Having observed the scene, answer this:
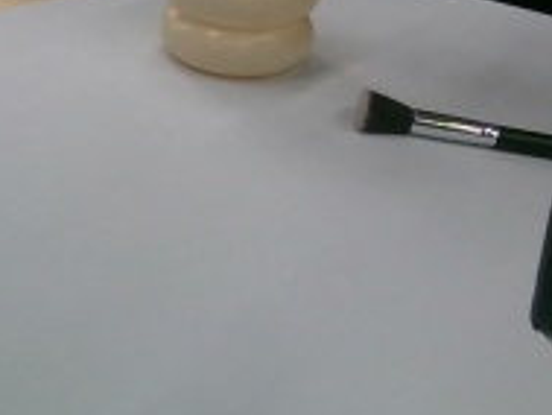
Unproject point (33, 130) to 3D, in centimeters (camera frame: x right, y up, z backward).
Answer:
(-12.8, 4.1, -32.0)

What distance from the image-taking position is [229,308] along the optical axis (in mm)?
238

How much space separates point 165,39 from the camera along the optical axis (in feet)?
1.344

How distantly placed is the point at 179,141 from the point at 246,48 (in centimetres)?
9.1

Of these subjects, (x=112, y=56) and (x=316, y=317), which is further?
(x=112, y=56)

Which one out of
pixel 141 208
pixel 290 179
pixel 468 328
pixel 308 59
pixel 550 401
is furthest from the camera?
pixel 308 59

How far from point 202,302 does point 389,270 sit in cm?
8.1

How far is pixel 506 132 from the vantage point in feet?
1.213

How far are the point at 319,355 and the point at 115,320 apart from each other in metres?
0.072

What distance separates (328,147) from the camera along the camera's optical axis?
34.8 cm

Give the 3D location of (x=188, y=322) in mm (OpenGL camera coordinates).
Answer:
(-32, -41, -228)

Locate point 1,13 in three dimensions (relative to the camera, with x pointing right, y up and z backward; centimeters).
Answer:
(-20.7, 14.7, -44.5)

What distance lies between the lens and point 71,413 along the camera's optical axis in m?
0.190

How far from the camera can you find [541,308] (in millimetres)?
97

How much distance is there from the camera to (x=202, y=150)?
12.91 inches

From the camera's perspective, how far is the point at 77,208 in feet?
0.888

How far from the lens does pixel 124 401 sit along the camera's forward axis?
0.196 m

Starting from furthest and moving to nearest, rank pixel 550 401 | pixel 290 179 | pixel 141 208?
1. pixel 290 179
2. pixel 141 208
3. pixel 550 401

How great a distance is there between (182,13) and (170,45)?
24mm

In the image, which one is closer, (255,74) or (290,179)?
(290,179)

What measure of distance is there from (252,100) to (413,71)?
0.428ft

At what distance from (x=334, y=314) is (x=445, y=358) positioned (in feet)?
0.131

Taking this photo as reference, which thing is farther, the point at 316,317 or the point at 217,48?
the point at 217,48
